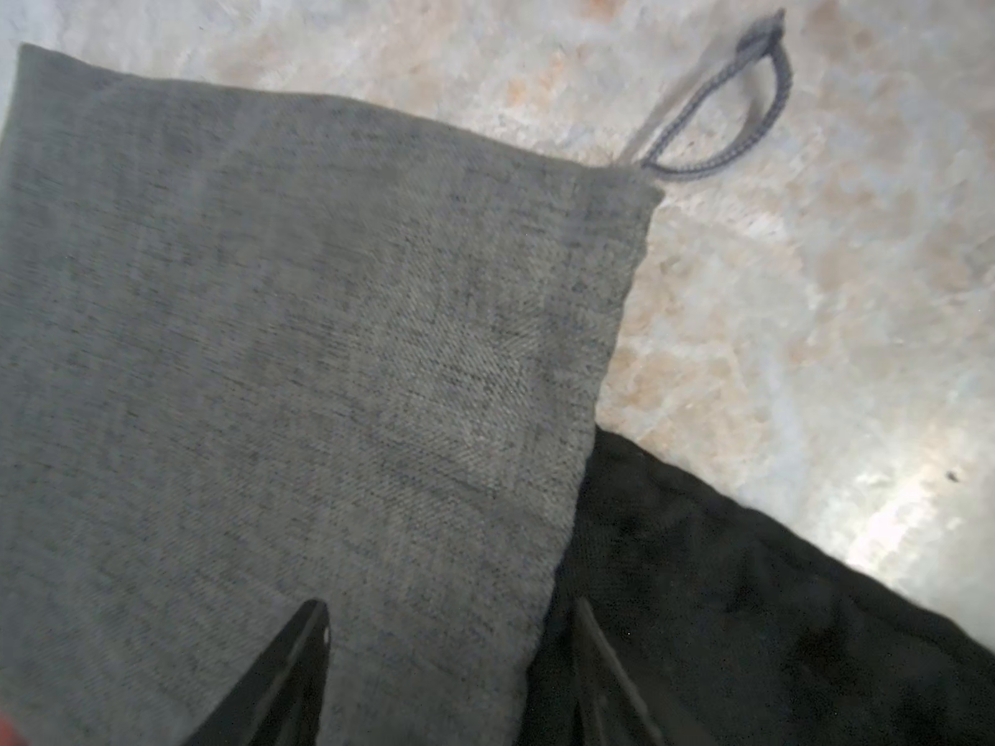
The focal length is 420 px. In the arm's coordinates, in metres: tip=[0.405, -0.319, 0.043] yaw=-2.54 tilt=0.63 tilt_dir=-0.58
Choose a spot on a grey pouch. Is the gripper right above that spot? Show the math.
Grey pouch: at (283, 322)
Going straight down, the gripper lands at: (466, 594)
Error right in the picture ≈ -0.056 m
Error up in the picture ≈ 0.071 m
Picture right, in the arm's axes = (cos(yaw), sin(yaw)) = (cos(-2.54), sin(-2.54)) = (-0.824, -0.566)
Picture up, in the arm's axes = (-sin(yaw), cos(yaw)) = (0.566, -0.824)
Move = error right · picture right + error up · picture up = -0.056 · (-0.824, -0.566) + 0.071 · (0.566, -0.824) = (0.086, -0.027) m
Target = tip + move = (0.405, -0.319) + (0.086, -0.027) = (0.491, -0.346) m
Distance to move = √(0.086² + (-0.027)²) = 0.090 m
Lined up (within 0.02 m)? 0.090 ≥ 0.02, so no
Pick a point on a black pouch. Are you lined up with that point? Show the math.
Black pouch: at (767, 613)
Going straight down, the gripper lands at: (466, 594)
Error right in the picture ≈ 0.070 m
Error up in the picture ≈ 0.000 m
Picture right, in the arm's axes = (cos(yaw), sin(yaw)) = (cos(-2.54), sin(-2.54)) = (-0.824, -0.566)
Picture up, in the arm's axes = (-sin(yaw), cos(yaw)) = (0.566, -0.824)
Move = error right · picture right + error up · picture up = 0.070 · (-0.824, -0.566) + 0.000 · (0.566, -0.824) = (-0.058, -0.040) m
Target = tip + move = (0.405, -0.319) + (-0.058, -0.040) = (0.347, -0.359) m
Distance to move = √((-0.058)² + (-0.040)²) = 0.070 m
Lined up (within 0.02 m)? 0.070 ≥ 0.02, so no
